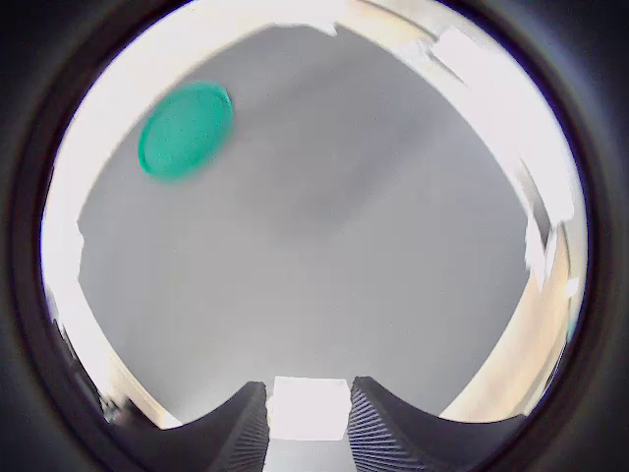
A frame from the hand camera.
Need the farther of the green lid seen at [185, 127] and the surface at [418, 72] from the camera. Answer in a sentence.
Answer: I'd go with the surface at [418, 72].
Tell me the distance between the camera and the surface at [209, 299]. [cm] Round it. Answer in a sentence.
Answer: The surface at [209, 299] sits about 17 cm away.
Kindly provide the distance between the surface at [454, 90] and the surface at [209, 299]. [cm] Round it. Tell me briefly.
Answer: Just about 33 cm.
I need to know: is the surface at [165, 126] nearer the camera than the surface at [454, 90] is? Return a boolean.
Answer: True
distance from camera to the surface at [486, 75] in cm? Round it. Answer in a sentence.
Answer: The camera is 18 cm from the surface at [486, 75].
